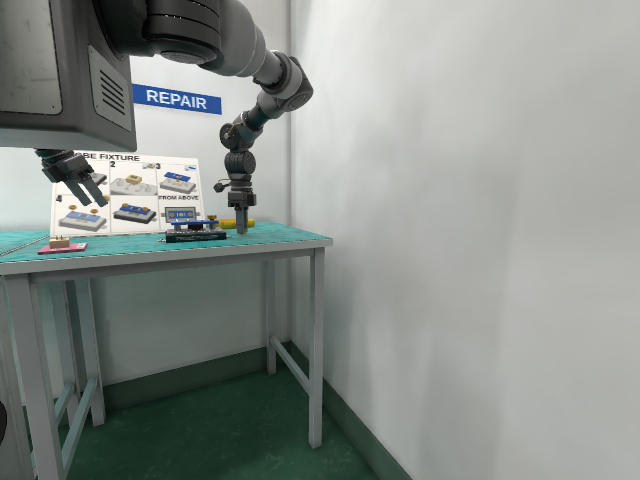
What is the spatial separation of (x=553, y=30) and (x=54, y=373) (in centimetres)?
176.3

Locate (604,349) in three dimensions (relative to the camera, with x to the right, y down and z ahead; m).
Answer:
(0.433, 0.167, 0.441)

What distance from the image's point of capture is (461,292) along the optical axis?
0.650 meters

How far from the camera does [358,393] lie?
1.043 metres

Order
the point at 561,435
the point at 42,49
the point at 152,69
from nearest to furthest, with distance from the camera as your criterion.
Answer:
the point at 42,49
the point at 561,435
the point at 152,69

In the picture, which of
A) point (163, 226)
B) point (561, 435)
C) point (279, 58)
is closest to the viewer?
point (561, 435)

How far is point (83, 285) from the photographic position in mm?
1057

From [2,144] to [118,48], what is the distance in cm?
20.4

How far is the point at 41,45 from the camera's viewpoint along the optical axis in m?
0.279

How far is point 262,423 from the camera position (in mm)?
1169

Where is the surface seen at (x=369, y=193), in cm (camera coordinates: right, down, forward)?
(15.6, -14.7, 91.4)

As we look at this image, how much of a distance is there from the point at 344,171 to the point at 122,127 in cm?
73.0

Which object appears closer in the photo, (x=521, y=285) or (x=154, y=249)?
(x=521, y=285)

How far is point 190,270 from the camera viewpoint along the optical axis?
129.3cm

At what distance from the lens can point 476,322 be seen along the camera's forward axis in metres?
0.622

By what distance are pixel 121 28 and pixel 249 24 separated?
0.181m

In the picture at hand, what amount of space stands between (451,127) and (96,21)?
633 mm

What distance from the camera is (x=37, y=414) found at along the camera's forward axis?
65.5cm

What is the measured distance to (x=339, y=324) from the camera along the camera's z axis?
1129 mm

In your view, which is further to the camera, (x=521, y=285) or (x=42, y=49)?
(x=521, y=285)

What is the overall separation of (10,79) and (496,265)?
0.742 metres

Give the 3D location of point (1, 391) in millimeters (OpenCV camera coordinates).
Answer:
(-307, 146, 279)

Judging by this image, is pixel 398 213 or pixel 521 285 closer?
pixel 521 285
